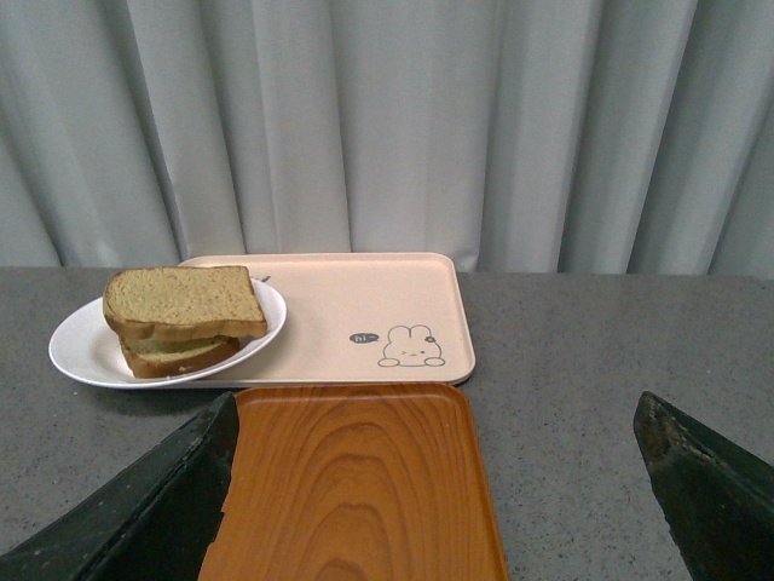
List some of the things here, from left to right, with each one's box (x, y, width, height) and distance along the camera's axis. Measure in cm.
gray curtain: [0, 0, 774, 278], 57.7 cm
white plate: [48, 280, 239, 110], 47.7 cm
bread slice: [103, 266, 164, 75], 45.7 cm
bread slice: [120, 335, 119, 44], 44.5 cm
beige tray: [183, 253, 292, 134], 55.8 cm
brown wooden tray: [200, 384, 308, 197], 36.7 cm

